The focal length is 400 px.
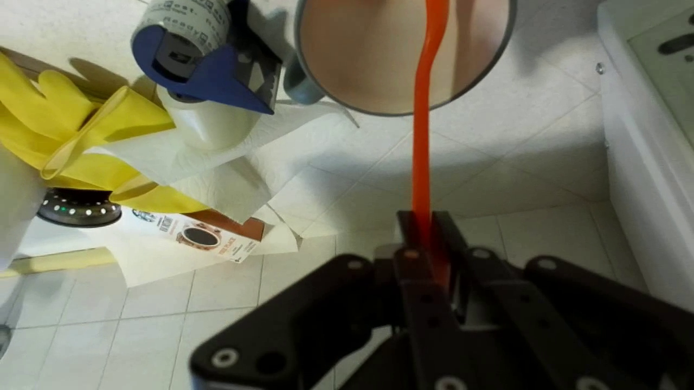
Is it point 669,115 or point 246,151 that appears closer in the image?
point 669,115

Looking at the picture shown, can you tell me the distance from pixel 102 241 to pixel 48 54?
35.0 cm

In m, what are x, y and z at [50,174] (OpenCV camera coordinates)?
(-0.264, -0.020, 0.352)

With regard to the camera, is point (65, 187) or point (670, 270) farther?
point (65, 187)

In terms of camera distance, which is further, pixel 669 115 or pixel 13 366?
pixel 13 366

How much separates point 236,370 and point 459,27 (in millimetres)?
182

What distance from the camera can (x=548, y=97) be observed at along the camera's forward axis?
34.6cm

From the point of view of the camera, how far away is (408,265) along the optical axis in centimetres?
12.2

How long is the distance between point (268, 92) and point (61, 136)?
187 mm

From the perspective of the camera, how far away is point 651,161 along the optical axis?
23.9 cm

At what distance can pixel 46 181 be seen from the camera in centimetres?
36.5

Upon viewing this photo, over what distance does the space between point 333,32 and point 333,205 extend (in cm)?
31.9

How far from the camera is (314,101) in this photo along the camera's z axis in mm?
237

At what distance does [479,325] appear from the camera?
4.28 inches

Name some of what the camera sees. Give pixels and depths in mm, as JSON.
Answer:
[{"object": "pack", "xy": [203, 235], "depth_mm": 512}]

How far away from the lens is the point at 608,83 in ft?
0.948

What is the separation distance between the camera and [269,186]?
0.440 metres

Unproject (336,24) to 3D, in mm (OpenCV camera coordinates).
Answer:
(-6, -82, 189)
